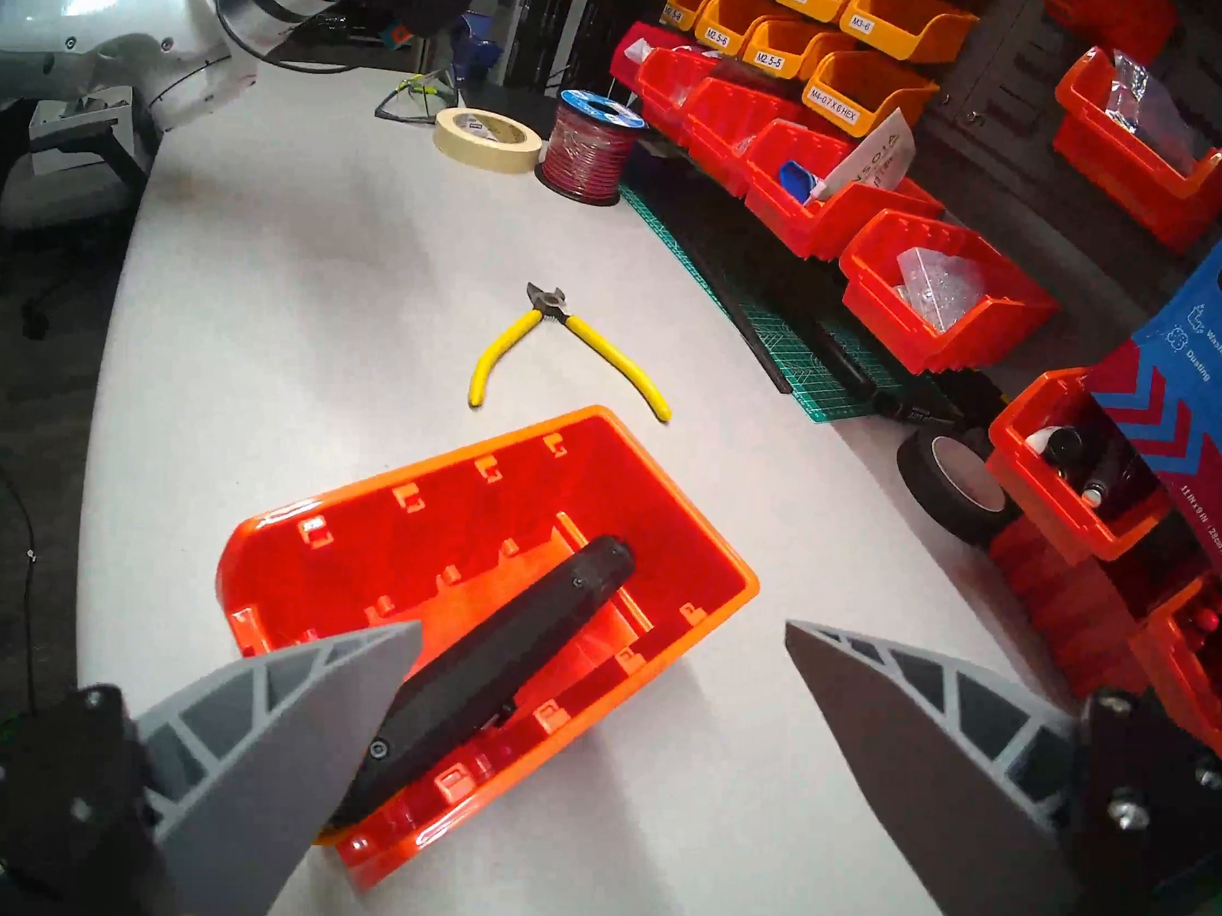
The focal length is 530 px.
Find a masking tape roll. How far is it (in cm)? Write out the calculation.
Pixel: (460, 132)
Edges: (434, 124), (538, 156)
Apparent size = sqrt((538 - 434)^2 + (156 - 124)^2) = 109 px
Actual size ≈ 11.0 cm
Depth = focal length * actual size / apparent size = 530 * 11.0 / 109 = 53.5 cm
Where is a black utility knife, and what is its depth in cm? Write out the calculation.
Pixel: (475, 677)
Edges: (448, 649), (499, 713)
Apparent size = sqrt((499 - 448)^2 + (713 - 649)^2) = 82 px
Actual size ≈ 2.6 cm
Depth = focal length * actual size / apparent size = 530 * 2.6 / 82 = 16.8 cm
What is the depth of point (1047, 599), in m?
0.352
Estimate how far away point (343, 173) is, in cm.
43.6
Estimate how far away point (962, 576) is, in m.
0.370
